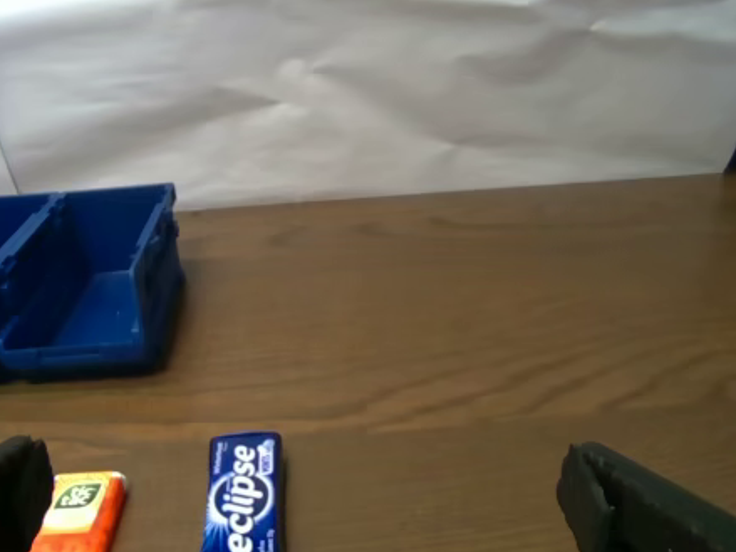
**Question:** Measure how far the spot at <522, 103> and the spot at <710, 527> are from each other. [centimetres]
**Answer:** 58.0 centimetres.

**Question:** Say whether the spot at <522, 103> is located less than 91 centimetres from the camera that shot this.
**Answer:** Yes.

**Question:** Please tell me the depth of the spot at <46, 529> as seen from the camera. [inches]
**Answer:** 9.6 inches.

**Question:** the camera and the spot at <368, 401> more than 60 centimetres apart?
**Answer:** No.

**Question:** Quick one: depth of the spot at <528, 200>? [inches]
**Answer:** 24.6 inches.

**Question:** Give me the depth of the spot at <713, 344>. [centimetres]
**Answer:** 40.6 centimetres.

